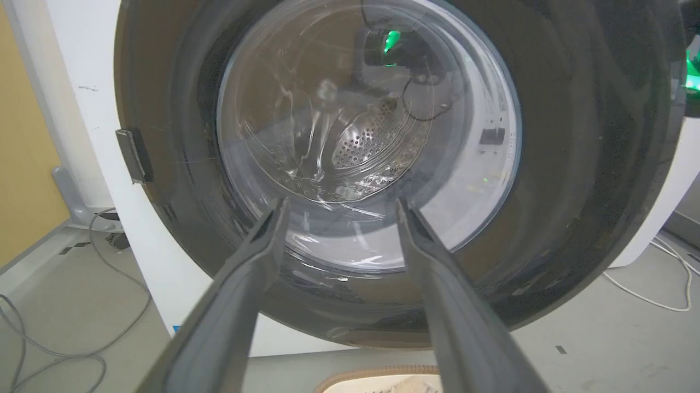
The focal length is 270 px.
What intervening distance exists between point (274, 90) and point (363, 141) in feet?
0.45

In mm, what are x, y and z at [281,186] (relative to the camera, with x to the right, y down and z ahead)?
(-95, -4, 387)

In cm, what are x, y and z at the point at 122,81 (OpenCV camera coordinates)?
(-21.9, -10.6, 25.3)

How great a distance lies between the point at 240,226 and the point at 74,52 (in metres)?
0.26

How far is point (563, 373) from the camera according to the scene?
21.32 inches

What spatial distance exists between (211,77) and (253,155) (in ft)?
0.34

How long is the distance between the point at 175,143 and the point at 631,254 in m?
1.18

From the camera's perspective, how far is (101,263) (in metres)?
0.77

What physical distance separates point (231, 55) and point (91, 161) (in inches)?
34.47

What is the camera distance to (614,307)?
685mm

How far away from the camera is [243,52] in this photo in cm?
29.4

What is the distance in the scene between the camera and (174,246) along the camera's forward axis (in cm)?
38.2

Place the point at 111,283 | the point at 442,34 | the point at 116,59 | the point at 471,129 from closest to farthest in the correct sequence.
the point at 116,59 < the point at 442,34 < the point at 471,129 < the point at 111,283

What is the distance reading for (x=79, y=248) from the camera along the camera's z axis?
830 millimetres

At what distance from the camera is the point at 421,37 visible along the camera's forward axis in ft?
1.00

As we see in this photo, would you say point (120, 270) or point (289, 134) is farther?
point (120, 270)

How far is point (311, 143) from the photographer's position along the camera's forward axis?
0.38 meters

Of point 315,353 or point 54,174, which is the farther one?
point 54,174

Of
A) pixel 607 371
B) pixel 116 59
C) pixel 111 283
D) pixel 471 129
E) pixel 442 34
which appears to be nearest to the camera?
pixel 116 59

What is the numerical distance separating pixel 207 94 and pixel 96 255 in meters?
0.87

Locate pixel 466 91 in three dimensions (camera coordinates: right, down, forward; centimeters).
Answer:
(15.2, -12.4, 33.6)

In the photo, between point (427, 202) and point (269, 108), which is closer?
point (269, 108)

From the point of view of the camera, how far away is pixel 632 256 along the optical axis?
77.3 centimetres
